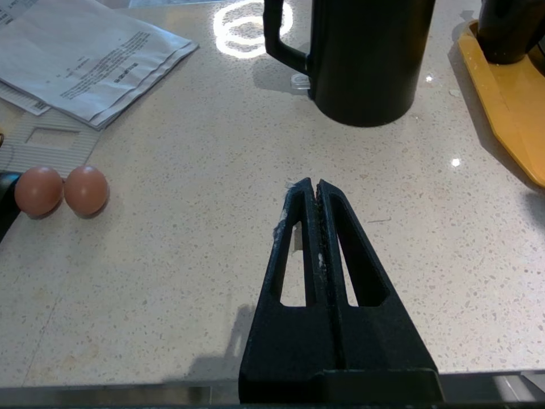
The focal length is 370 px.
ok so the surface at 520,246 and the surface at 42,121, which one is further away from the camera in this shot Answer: The surface at 42,121
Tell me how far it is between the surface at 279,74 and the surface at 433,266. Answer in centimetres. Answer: 32.9 centimetres
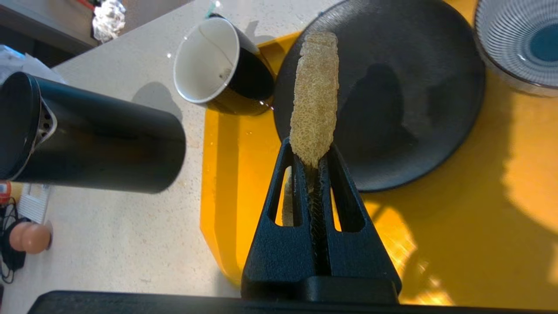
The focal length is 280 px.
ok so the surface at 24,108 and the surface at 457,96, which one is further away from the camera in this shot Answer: The surface at 24,108
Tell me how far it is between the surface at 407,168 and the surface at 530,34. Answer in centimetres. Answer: 14.3 centimetres
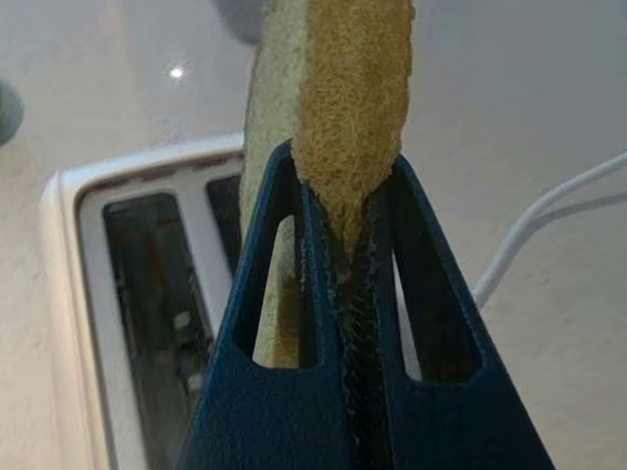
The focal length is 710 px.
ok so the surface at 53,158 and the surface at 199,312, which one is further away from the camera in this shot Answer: The surface at 53,158
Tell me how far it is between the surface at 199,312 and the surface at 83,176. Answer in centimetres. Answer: 7.6 centimetres
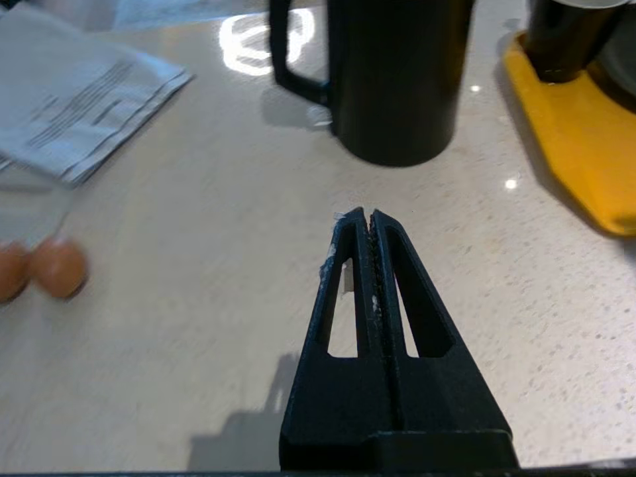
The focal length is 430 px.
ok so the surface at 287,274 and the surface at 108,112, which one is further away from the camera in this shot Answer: The surface at 108,112
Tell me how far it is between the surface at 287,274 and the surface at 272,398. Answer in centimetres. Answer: 10.6 centimetres
